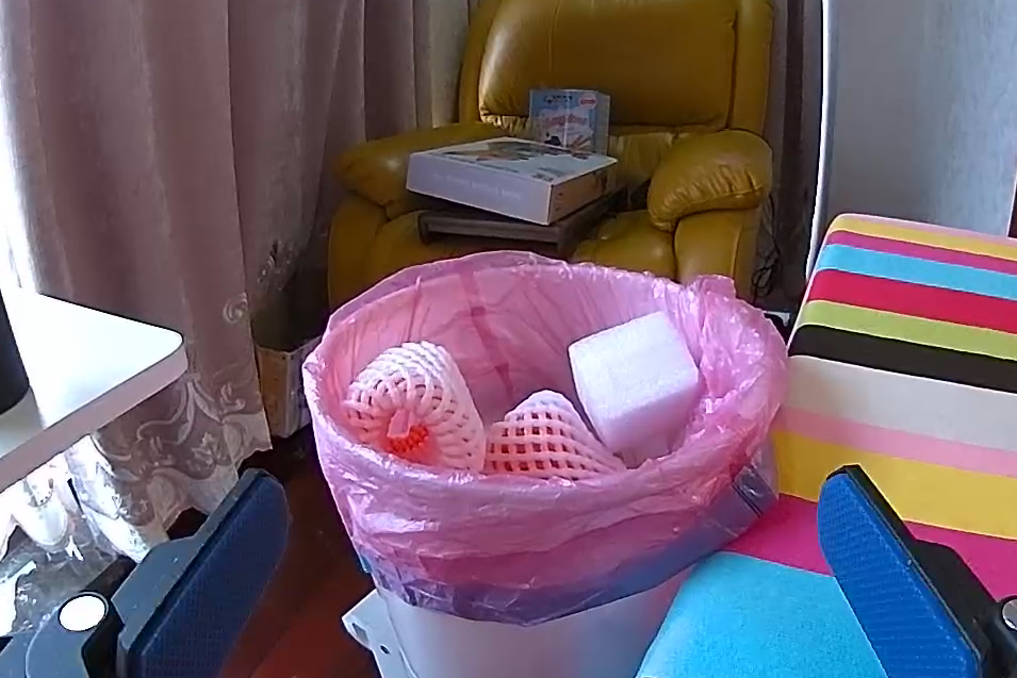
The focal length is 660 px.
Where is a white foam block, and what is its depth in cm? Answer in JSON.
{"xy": [637, 381], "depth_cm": 34.9}
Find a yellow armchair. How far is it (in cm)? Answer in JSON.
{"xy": [652, 59], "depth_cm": 158.8}
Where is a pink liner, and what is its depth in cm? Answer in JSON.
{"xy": [545, 508], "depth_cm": 23.0}
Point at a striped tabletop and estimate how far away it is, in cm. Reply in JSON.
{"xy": [971, 401], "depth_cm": 31.7}
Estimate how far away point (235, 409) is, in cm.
115.9
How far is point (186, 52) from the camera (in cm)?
92.9
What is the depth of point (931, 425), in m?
0.304
